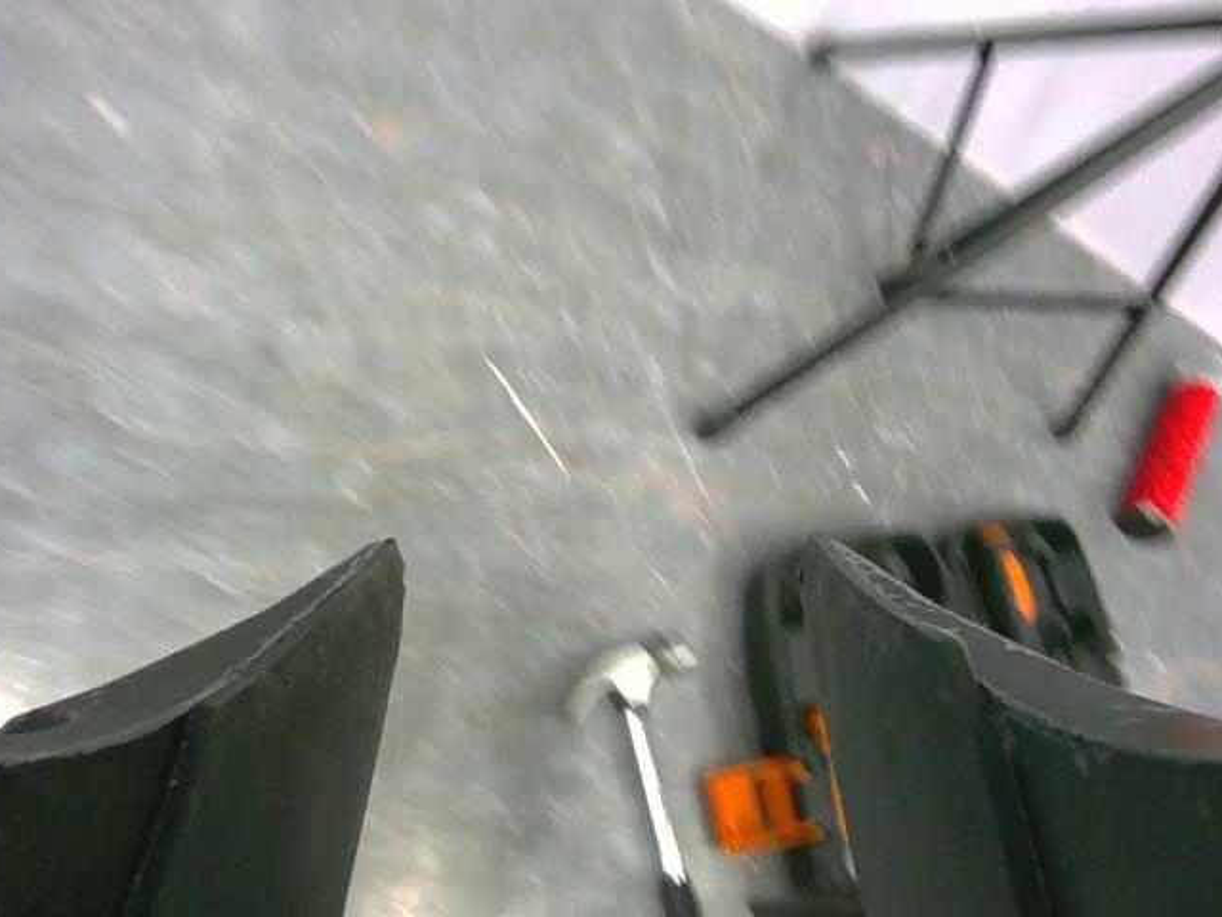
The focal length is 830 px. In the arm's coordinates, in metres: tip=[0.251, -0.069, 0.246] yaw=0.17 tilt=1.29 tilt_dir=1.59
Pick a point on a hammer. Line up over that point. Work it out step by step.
Hammer: at (621, 677)
Where the gripper would land: (341, 690)
Offset right in the image ~ 0.133 m
Offset up in the image ~ 0.013 m
Image right, in the arm's axes = (cos(yaw), sin(yaw)) = (cos(0.17), sin(0.17)) = (0.986, 0.169)
Image up, in the arm's axes = (-sin(yaw), cos(yaw)) = (-0.169, 0.986)
Move = offset right * image right + offset up * image up = 0.133 * (0.986, 0.169) + 0.013 * (-0.169, 0.986) = (0.129, 0.035) m
New position = tip + move = (0.251, -0.069) + (0.129, 0.035) = (0.380, -0.034) m
Length of the move = sqrt(0.129**2 + 0.035**2) = 0.134 m
Lined up before the move (within 0.02 m)? 0.134 >= 0.02, so no
